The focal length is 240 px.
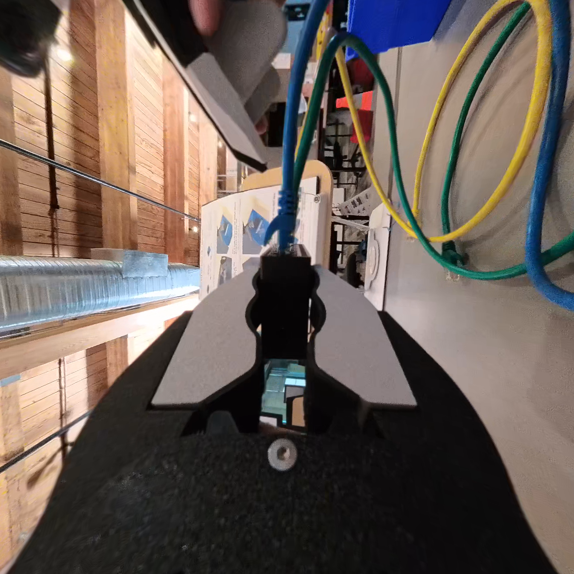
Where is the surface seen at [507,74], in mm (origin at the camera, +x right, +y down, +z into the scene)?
(157, -151, 171)

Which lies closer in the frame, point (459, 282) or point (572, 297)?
point (572, 297)

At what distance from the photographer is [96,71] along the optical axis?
2.833 m

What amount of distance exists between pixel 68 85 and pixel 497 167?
3951mm

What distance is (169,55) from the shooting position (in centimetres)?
13.7

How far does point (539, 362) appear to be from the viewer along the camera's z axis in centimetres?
13.7

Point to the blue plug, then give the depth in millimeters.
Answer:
(284, 223), 108 millimeters

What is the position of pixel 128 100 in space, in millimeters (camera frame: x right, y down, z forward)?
(-1875, -2207, 2847)

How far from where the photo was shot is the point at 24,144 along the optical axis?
2182 mm

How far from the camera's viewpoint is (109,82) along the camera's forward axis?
2.834 meters

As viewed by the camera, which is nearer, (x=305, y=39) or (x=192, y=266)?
(x=305, y=39)

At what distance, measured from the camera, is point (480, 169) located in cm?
19.6

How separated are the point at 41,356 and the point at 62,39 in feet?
10.310

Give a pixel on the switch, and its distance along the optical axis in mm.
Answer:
(285, 310), 116 mm

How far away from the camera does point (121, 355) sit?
3.131 m

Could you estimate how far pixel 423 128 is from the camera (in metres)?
0.312

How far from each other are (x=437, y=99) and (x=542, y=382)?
10.87 inches

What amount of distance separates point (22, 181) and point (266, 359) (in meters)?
3.293

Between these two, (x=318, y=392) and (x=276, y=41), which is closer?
(x=318, y=392)
